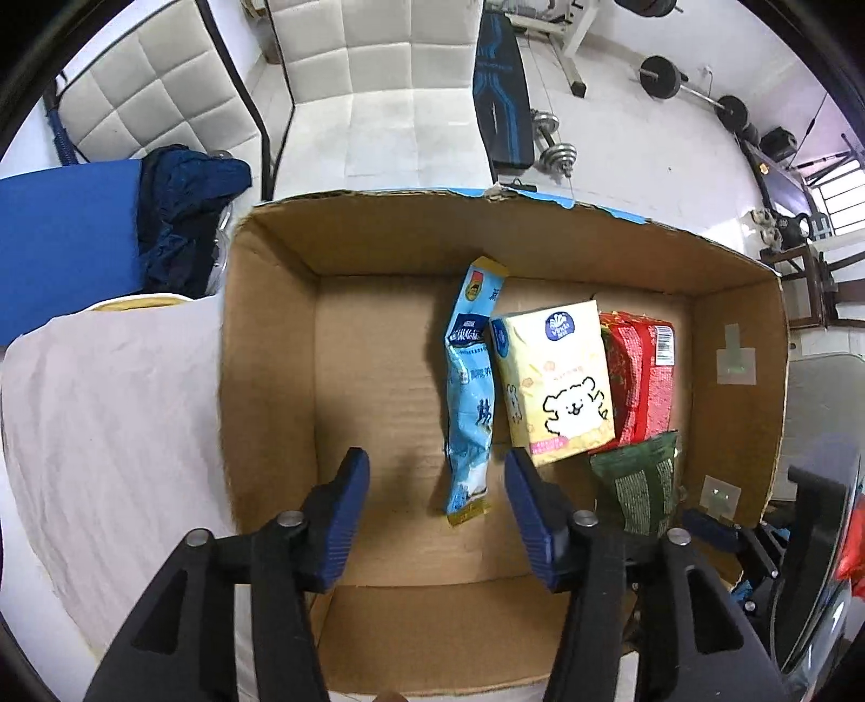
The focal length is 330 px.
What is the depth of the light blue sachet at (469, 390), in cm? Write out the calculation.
Actual size ≈ 2.8 cm
Endpoints: (446, 389), (495, 393)
Size in the image = sqrt((495 - 446)^2 + (393 - 389)^2) = 49 px
Distance = focal length * actual size / size in the image = 330 * 2.8 / 49 = 18.9 cm
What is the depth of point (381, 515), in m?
0.201
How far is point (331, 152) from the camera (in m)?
0.575
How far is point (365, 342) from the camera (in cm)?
20.0
